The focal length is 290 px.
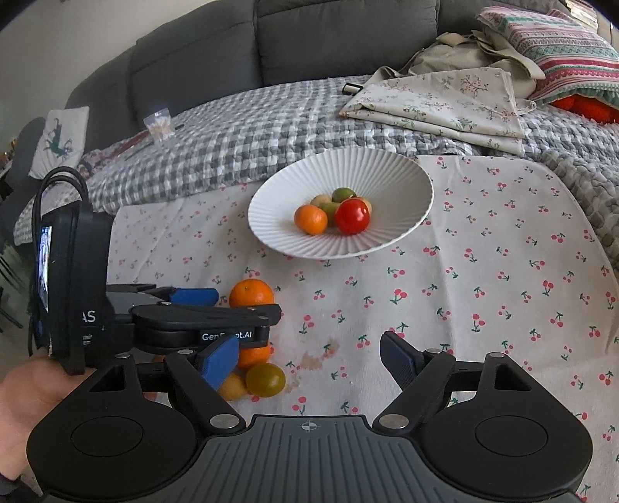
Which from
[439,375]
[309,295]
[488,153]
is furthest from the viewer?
[488,153]

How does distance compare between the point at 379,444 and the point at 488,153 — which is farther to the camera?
the point at 488,153

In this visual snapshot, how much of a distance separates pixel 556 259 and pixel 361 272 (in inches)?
8.50

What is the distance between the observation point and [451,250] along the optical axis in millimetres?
278

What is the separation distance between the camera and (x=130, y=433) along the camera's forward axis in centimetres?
4.6

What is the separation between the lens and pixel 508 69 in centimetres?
35.4

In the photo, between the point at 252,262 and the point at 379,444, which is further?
the point at 252,262

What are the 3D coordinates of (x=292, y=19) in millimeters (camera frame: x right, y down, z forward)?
(-56, -782, 659)

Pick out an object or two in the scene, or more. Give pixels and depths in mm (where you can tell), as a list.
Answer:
- tomato (352, 216): 294 mm
- green fruits (341, 196)
- yellow fruit (231, 386): 216 mm
- plate (387, 170): 353 mm

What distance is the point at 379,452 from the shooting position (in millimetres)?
47

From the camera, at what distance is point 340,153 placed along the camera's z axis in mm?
392

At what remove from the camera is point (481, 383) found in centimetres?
6.6

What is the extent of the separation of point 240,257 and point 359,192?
0.173 meters

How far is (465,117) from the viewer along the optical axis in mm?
381

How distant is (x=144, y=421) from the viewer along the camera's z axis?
5.1 cm

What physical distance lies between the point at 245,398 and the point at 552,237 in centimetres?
35.1

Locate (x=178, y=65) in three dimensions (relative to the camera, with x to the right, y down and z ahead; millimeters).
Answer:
(-488, -747, 792)

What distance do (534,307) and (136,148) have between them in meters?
1.049
